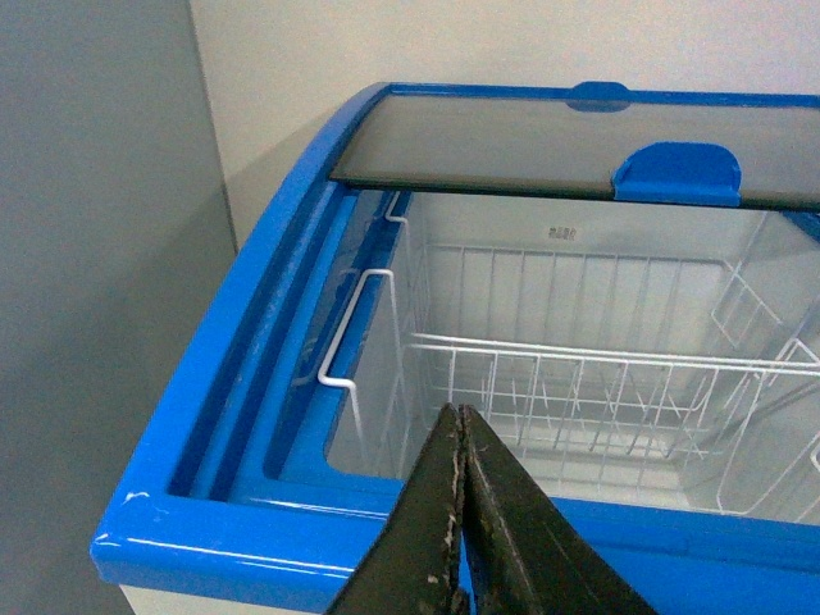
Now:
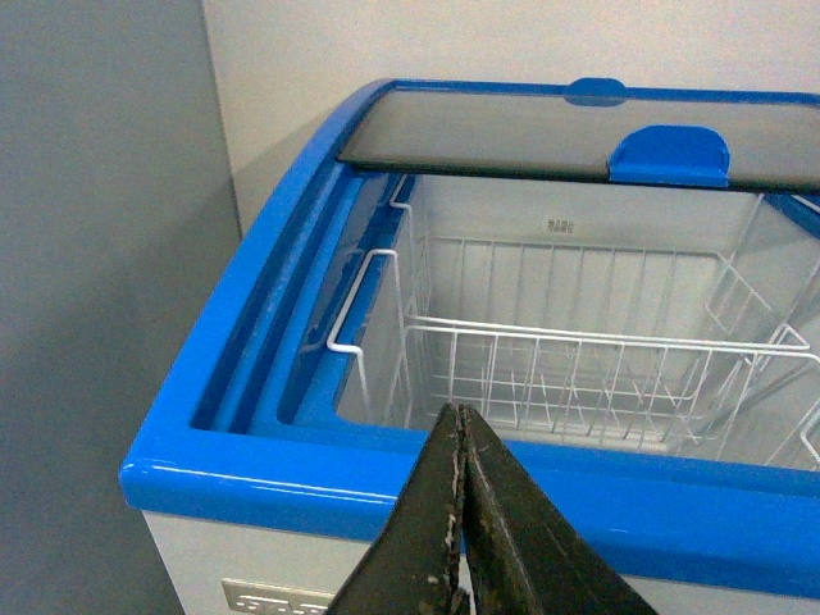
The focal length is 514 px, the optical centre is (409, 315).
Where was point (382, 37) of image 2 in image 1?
[378, 39]
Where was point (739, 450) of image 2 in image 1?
[745, 465]
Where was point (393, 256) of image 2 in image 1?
[389, 276]
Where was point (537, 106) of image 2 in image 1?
[539, 113]
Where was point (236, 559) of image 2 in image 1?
out of view
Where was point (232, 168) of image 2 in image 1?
[225, 174]
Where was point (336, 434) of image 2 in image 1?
[326, 491]
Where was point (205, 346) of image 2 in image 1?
[186, 396]
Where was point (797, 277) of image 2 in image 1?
[807, 289]
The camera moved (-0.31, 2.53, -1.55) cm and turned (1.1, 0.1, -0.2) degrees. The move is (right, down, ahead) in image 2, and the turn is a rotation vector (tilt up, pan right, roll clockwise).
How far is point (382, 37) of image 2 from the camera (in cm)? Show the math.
Same point in image 1: (378, 39)
Lens distortion: small
Corrected for the turn = (378, 39) rotated by (-1.1, -0.1, 0.2) degrees = (378, 51)
Disparity in y = 51 − 37 = 14 px
Pixels from centre = 51 − 315 = -264 px
Depth = (focal length × move down − pixels from centre × move ahead) ÷ disparity = (514 × 2.53 − (-264) × (-1.55)) ÷ 14 = (1300.42 − 409.2) ÷ 14 = 891.22 ÷ 14 = 63.7 cm
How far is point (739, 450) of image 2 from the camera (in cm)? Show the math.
Same point in image 1: (745, 465)
Lens distortion: small
Corrected for the turn = (745, 465) rotated by (-1.1, -0.1, 0.2) degrees = (745, 477)
Disparity in y = 477 − 450 = 27 px
Pixels from centre = 477 − 315 = 162 px
Depth = (focal length × move down − pixels from centre × move ahead) ÷ disparity = (514 × 2.53 − 162 × (-1.55)) ÷ 27 = (1300.42 − (-251.1)) ÷ 27 = 1551.52 ÷ 27 = 57.5 cm
